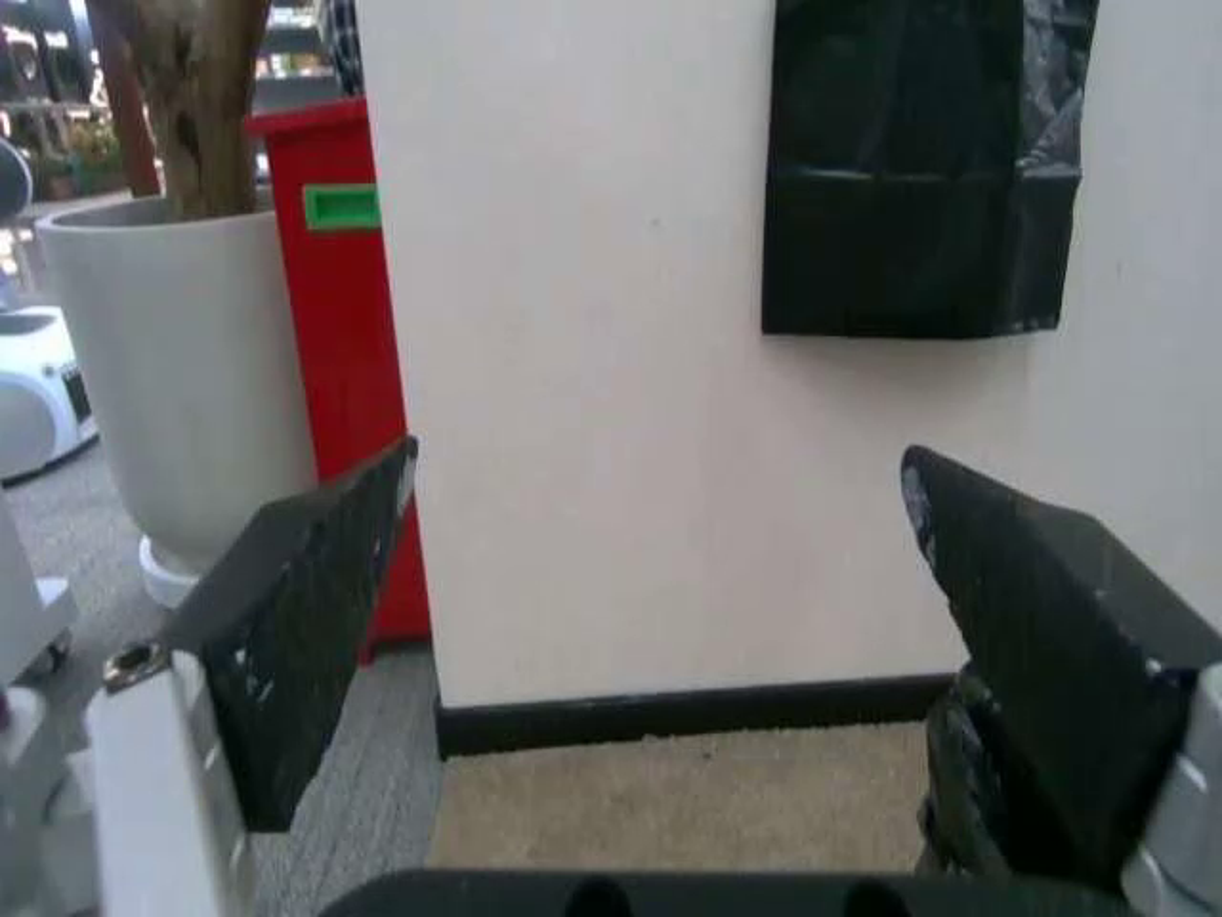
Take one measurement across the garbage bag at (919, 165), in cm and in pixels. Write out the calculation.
True span ≈ 30.2 cm
Edges: (769, 161), (1078, 171)
Span in pixels = sqrt((1078 - 769)^2 + (171 - 161)^2) = 309 px
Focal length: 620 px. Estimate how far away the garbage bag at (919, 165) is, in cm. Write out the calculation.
Depth = focal length * true span / span in pixels = 620 * 30.2 / 309 = 60.6 cm
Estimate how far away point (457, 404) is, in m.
0.691
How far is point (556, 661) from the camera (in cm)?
79.8
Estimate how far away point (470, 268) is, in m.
0.645
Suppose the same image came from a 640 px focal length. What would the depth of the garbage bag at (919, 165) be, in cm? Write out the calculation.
Depth = focal length * true span / span in pixels = 640 * 30.2 / 309 = 62.6 cm
